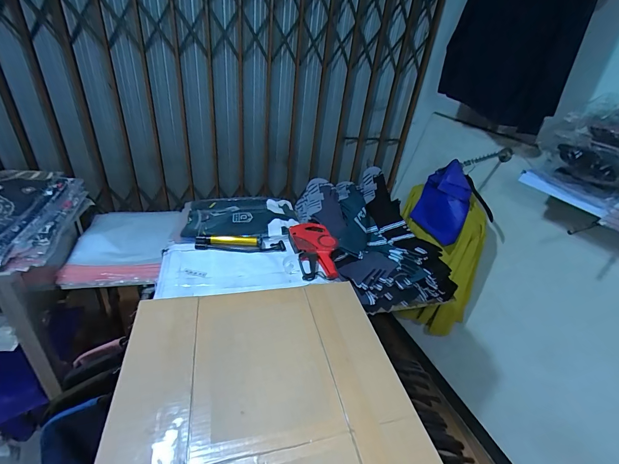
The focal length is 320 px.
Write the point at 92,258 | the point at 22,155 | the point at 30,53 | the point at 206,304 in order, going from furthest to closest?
the point at 22,155
the point at 30,53
the point at 92,258
the point at 206,304

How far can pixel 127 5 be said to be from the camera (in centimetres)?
141.4

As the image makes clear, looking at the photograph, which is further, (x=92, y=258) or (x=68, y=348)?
(x=68, y=348)

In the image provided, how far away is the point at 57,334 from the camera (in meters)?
1.19

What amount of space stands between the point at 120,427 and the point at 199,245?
1.583ft

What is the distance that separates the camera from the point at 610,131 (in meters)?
0.90

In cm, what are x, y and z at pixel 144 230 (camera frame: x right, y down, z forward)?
(-58.4, -0.4, 112.6)

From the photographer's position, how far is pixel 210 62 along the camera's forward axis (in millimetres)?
1905

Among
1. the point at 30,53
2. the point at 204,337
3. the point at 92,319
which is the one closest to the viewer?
the point at 204,337

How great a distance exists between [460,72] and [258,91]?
1.29m

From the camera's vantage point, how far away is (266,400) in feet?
1.84

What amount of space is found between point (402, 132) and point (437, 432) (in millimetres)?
1801

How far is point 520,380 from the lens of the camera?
4.706 ft

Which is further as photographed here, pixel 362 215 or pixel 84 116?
pixel 84 116

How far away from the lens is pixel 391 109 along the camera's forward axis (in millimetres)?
2073

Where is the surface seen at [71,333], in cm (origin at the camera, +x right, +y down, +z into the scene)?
(-90.8, 38.8, 121.1)

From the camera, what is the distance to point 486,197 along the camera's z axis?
5.196ft

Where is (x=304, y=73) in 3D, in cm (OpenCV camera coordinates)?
(-3.1, -97.6, 195.4)

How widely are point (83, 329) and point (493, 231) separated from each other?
1.82 metres

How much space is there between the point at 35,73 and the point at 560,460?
2.93 meters

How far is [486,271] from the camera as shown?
154.2cm

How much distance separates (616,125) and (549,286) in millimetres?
709

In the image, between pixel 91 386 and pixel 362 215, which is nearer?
pixel 91 386
